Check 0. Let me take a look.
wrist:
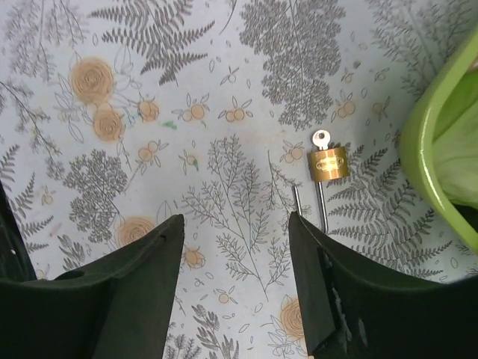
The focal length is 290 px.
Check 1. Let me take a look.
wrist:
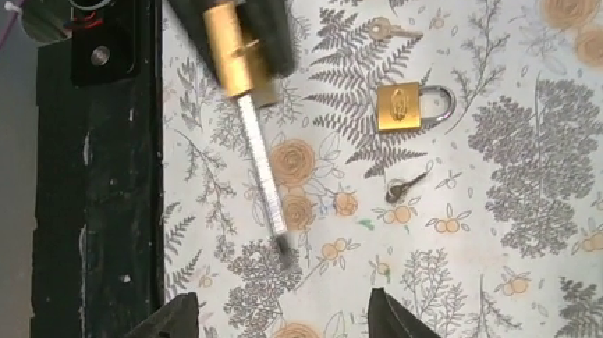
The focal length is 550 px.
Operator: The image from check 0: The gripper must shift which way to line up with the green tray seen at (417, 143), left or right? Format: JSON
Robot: {"value": "right"}
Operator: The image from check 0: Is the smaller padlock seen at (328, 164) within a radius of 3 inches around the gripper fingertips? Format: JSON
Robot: {"value": false}
